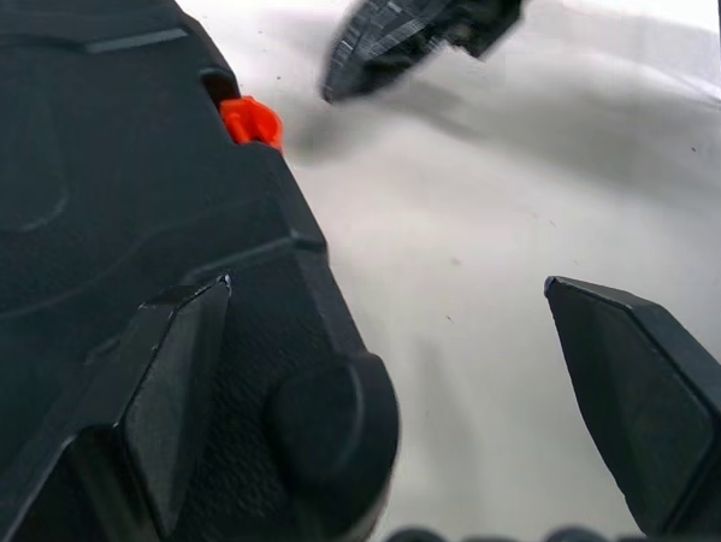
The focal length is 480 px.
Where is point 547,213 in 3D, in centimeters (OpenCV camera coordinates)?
(7.9, -2.4, 20.3)

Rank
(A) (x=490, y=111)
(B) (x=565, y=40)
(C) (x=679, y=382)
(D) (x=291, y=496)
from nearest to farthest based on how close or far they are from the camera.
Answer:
(C) (x=679, y=382) → (D) (x=291, y=496) → (A) (x=490, y=111) → (B) (x=565, y=40)

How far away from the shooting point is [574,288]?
9.1 cm

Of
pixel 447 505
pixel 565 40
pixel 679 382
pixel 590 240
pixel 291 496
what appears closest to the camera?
pixel 679 382

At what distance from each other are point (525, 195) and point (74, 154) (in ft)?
0.557

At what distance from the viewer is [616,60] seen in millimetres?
282

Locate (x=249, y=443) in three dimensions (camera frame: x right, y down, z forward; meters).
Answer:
(-0.021, 0.033, 0.091)

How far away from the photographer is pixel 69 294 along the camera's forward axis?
10.3 centimetres

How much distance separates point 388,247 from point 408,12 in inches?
3.31

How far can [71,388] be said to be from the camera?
0.062 m

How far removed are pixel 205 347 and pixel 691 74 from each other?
33.0cm

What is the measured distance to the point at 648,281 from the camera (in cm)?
19.0

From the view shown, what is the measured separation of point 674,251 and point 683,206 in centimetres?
3.0

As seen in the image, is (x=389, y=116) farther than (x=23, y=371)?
Yes

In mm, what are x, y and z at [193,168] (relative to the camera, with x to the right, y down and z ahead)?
(-45, -28, 125)

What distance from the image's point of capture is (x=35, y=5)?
0.155m

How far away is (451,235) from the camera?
0.619 ft

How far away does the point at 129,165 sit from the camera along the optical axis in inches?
4.83

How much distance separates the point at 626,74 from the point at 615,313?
258 mm

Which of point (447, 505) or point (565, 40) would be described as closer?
point (447, 505)

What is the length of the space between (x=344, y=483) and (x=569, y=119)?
224mm

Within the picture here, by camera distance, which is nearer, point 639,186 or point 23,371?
point 23,371

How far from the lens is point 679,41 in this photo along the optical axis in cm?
30.6
